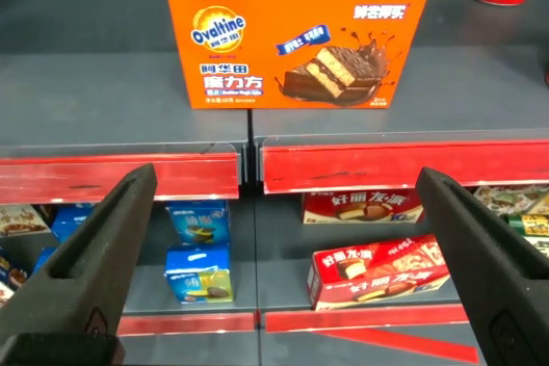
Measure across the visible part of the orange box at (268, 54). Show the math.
Actual size ≈ 17.6 cm
Edge pixels: (180, 54), (407, 54)
Size in the image = 407 - 180 = 227 px
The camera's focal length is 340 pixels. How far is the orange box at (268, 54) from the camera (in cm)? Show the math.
Distance from the camera = focal length * actual size / size in the image = 340 * 17.6 / 227 = 26.4 cm
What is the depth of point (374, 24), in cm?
24.5
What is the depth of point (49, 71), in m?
0.33
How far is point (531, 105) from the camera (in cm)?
30.9
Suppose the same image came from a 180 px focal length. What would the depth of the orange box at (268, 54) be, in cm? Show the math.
Distance from the camera = focal length * actual size / size in the image = 180 * 17.6 / 227 = 14.0 cm
